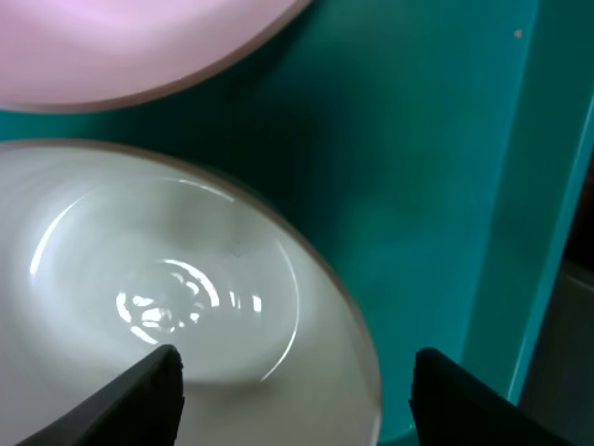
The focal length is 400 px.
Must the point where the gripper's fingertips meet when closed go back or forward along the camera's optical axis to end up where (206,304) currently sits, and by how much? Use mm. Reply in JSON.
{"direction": "forward", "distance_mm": 39}

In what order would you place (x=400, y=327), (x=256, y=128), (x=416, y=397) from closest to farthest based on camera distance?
(x=416, y=397)
(x=256, y=128)
(x=400, y=327)

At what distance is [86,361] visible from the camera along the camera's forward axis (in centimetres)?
13.3

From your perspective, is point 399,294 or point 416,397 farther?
point 399,294

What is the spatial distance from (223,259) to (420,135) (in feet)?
0.236

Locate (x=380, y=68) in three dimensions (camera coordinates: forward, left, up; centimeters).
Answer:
(11.3, -2.4, 4.3)

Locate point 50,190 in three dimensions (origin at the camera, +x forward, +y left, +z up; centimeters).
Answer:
(12.3, 7.6, 1.0)

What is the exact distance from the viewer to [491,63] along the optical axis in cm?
11.2

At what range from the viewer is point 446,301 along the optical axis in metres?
0.137

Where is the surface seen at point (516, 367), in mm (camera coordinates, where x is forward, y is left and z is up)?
(128, -70, -46)

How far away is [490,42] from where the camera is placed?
0.110m

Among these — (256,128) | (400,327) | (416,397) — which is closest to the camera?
(416,397)

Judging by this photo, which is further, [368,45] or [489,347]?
[489,347]

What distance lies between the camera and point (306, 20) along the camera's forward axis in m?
0.109

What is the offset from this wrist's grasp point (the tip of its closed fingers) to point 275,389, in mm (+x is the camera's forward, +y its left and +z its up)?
(46, 7, -24)

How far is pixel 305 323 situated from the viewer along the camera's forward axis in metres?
0.138

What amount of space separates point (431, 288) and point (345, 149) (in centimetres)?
5.6

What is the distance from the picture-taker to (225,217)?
0.124 metres

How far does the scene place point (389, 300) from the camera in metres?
0.137

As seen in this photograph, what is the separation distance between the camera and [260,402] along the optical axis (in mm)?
140

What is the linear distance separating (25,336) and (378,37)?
14.1 cm

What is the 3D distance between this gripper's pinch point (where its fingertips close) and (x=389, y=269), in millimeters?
53

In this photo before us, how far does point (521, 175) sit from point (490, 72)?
0.101 feet

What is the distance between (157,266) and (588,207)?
13.4cm

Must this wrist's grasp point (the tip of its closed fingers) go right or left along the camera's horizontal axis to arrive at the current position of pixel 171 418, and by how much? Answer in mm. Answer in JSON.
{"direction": "left", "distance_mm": 28}

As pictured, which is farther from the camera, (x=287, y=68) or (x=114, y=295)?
(x=114, y=295)

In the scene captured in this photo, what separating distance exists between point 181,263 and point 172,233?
0.034 feet
